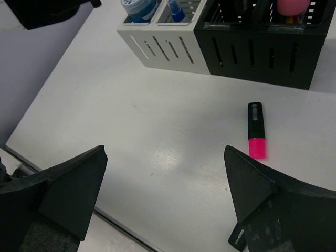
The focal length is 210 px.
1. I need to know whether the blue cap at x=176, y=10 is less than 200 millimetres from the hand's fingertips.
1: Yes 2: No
2
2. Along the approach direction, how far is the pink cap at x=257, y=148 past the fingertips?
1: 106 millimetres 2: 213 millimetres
1
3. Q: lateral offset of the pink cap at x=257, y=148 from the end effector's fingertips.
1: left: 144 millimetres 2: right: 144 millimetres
2
